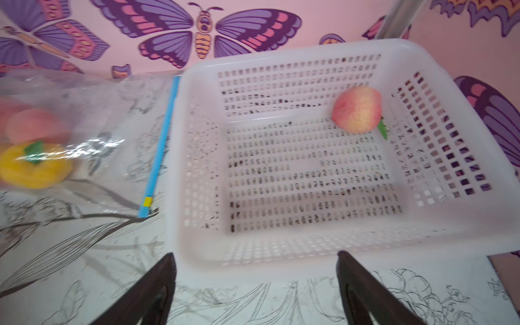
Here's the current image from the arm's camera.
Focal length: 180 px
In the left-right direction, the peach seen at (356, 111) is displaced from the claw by 0.15 m right.
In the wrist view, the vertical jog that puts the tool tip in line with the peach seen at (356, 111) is 0.03 m up.
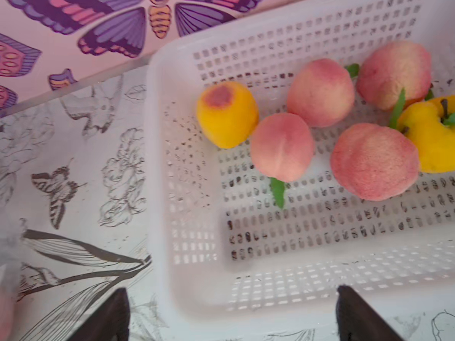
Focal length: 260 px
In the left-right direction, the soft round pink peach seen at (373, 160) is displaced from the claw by 0.13 m right.
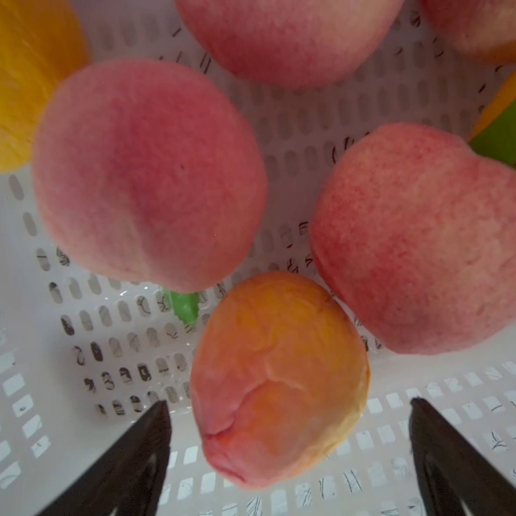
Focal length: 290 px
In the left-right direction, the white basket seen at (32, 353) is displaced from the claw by 0.12 m left.
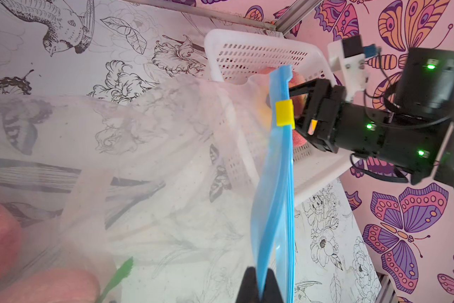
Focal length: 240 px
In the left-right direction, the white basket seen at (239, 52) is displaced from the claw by 0.03 m left.
